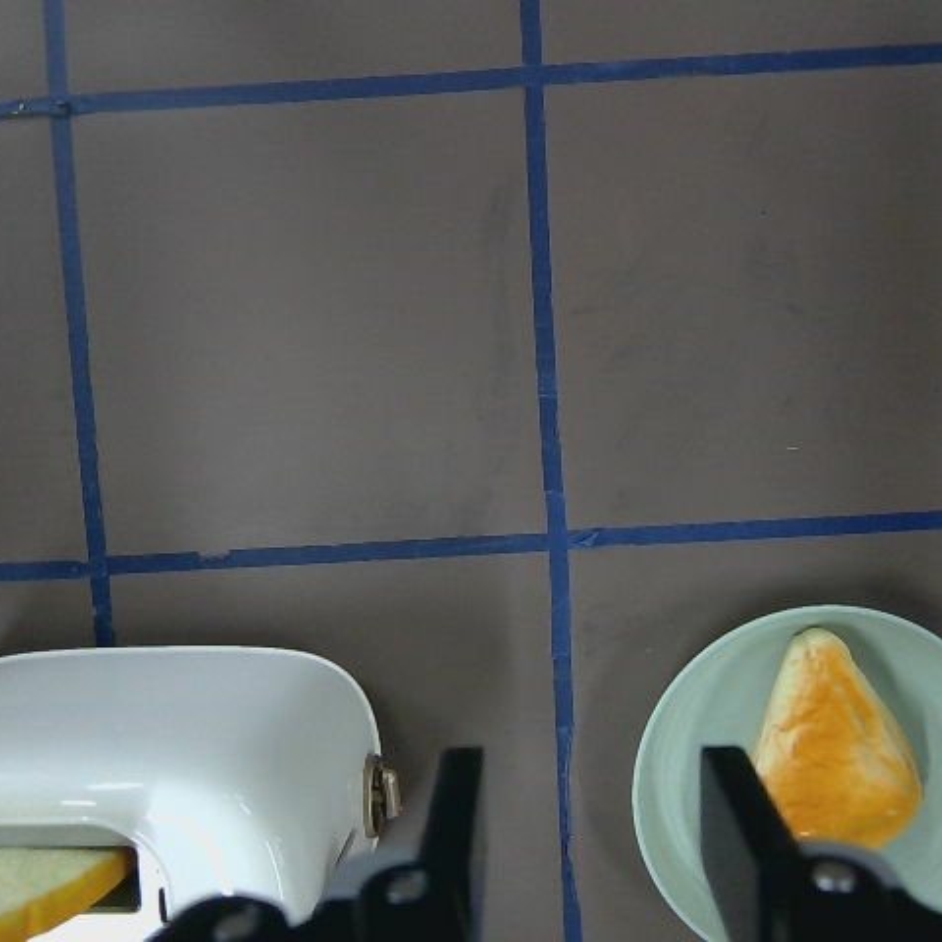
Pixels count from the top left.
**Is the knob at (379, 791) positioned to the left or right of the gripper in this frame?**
left

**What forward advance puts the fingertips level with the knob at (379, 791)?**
27.6 cm

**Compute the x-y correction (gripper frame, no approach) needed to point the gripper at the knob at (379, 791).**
left by 8.4 cm, then down by 12.5 cm

